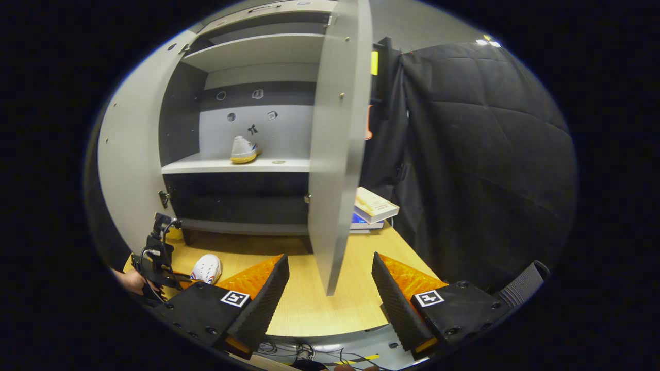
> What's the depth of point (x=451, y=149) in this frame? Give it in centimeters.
74.2 centimetres
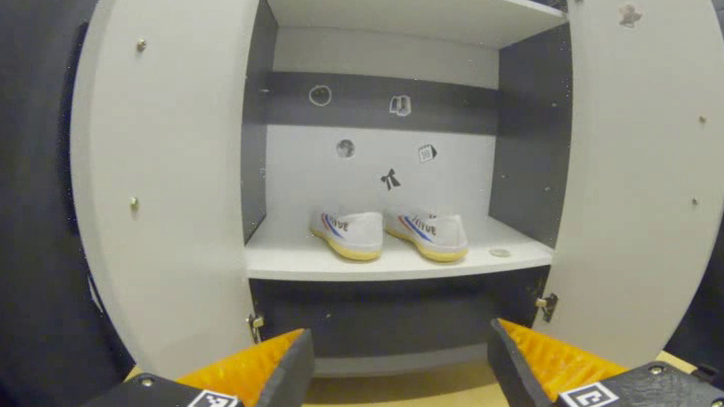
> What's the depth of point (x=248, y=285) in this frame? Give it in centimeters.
41.9 centimetres
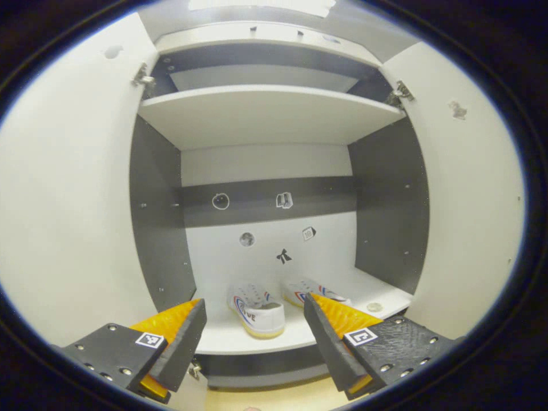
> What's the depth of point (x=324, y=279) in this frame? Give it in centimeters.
49.9 centimetres
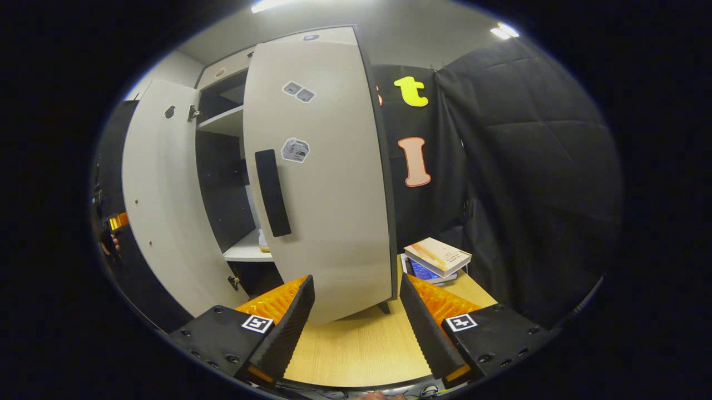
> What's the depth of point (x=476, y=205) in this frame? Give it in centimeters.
83.3 centimetres
